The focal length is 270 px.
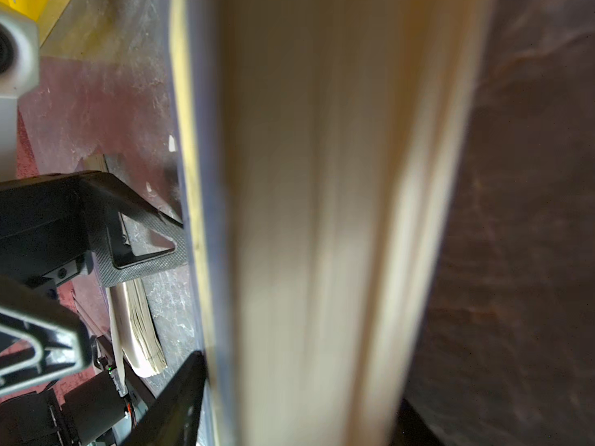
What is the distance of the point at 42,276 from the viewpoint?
0.14m

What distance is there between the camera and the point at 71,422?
11.47 inches

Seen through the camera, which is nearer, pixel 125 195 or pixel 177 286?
pixel 125 195

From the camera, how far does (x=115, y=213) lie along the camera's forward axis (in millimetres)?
153

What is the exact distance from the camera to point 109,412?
1.028 feet

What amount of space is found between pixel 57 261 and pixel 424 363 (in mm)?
184

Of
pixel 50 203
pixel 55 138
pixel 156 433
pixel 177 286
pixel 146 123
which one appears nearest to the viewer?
pixel 156 433

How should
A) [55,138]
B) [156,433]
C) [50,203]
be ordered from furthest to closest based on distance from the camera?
[55,138], [50,203], [156,433]

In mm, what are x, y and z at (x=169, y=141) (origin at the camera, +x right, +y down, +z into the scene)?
(-70, -42, 141)

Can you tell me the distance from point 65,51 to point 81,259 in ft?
0.57

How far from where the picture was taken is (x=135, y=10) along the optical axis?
13.0 centimetres

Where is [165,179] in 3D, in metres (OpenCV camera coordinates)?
(-0.079, -0.024, 0.156)

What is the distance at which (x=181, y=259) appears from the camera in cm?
14.9

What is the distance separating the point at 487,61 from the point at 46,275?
0.21 metres

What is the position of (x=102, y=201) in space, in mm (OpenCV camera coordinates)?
(-110, -11, 145)

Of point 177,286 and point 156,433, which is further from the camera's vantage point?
point 177,286

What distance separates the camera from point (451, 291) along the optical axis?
7.4 cm

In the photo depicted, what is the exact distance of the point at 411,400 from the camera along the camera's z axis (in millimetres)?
90

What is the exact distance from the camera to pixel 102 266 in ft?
0.52

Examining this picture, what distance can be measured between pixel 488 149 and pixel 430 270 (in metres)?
0.03

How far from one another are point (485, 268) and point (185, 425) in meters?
0.09

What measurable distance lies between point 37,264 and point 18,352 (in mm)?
76

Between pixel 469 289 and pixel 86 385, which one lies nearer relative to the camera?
pixel 469 289
